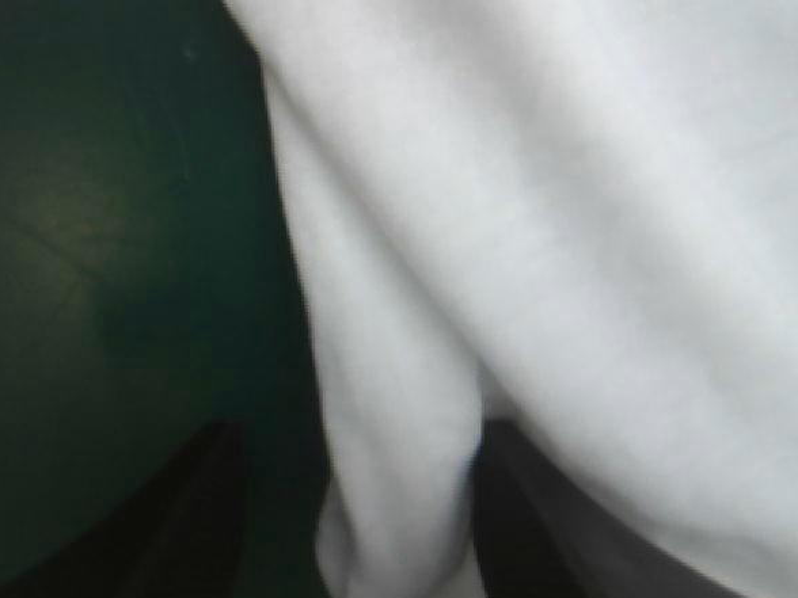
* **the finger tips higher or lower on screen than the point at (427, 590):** higher
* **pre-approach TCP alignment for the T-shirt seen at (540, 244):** 2.5cm right / 4.4cm up
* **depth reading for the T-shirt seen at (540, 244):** 9.7cm
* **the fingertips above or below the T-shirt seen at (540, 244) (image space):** below
